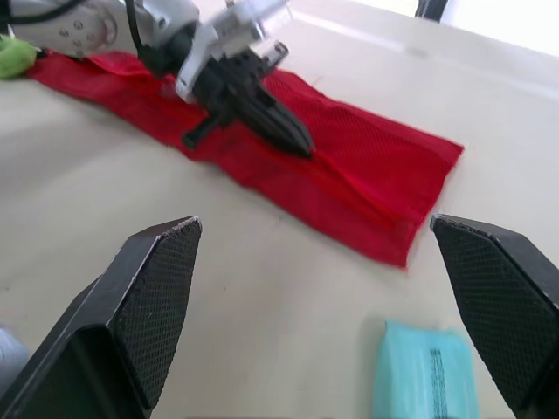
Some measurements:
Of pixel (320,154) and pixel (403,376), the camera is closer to pixel (403,376).
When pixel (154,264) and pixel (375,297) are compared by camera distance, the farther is pixel (375,297).
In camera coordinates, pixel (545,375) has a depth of 0.061 m.
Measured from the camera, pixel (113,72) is 0.359 m away.
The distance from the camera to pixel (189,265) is 0.090 m.
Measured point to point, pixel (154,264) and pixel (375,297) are 0.172 m apart.
